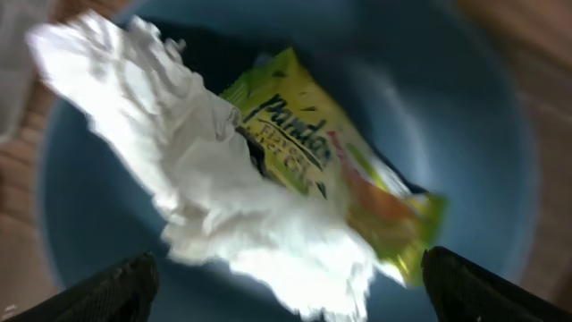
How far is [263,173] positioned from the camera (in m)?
0.12

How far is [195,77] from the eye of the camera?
111mm

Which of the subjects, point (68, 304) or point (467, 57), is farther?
point (467, 57)

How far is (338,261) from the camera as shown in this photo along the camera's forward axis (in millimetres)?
128

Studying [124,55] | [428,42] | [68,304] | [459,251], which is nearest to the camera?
[68,304]

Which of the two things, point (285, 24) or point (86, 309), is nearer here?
point (86, 309)

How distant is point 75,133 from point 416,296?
17.6 centimetres

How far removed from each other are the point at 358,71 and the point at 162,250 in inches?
5.51

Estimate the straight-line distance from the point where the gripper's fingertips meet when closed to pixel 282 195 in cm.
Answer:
3.1

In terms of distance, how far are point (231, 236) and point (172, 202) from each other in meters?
0.03

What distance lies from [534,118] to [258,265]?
0.579 feet

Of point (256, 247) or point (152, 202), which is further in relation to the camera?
point (152, 202)

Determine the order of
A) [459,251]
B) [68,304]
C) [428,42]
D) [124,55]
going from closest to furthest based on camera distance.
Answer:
[68,304], [124,55], [428,42], [459,251]

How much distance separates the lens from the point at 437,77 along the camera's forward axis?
0.416 feet

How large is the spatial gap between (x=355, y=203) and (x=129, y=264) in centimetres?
9.1

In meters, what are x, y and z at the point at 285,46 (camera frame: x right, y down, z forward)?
(-0.001, -0.054, 0.138)

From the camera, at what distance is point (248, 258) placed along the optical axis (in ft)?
0.41

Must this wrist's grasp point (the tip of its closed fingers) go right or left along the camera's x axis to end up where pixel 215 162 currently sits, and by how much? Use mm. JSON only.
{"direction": "left", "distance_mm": 27}

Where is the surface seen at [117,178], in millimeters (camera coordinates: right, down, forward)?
(-81, 8, 137)

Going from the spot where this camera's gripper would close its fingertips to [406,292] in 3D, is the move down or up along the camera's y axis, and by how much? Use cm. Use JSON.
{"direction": "down", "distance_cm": 3.7}

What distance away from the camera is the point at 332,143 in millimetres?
134

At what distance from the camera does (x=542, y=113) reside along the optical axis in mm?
167

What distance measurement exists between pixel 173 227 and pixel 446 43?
0.423ft

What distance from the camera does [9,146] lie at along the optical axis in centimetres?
15.2

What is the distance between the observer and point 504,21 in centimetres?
15.6

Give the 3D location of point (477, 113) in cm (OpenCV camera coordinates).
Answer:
(8.2, -2.1, 12.5)

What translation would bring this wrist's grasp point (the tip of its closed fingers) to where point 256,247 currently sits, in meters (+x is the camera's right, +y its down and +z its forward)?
(-0.012, 0.001, 0.021)
